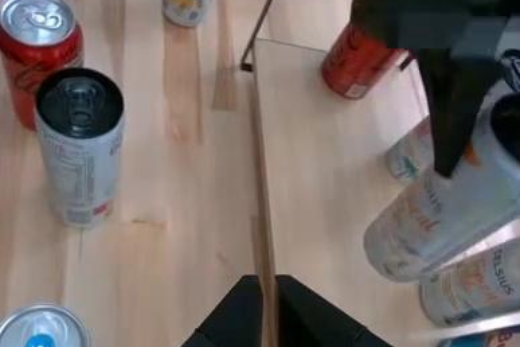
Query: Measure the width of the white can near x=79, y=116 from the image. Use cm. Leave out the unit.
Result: 5.1
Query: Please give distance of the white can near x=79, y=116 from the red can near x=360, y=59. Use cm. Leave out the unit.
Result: 29.6
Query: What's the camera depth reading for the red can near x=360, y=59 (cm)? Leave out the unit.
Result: 44.0
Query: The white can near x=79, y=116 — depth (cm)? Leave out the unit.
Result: 27.5
